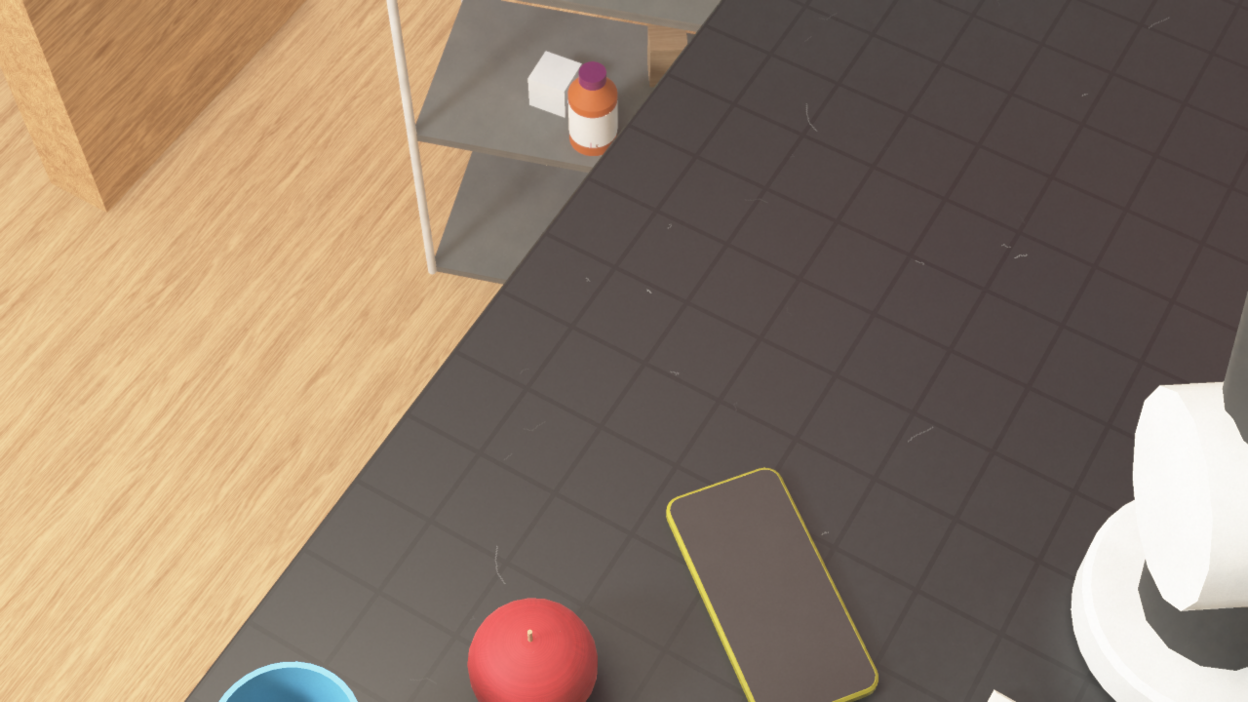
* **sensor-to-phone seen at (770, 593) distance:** 0.99 m
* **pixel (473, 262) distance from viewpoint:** 2.22 m
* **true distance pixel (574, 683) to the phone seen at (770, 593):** 0.13 m
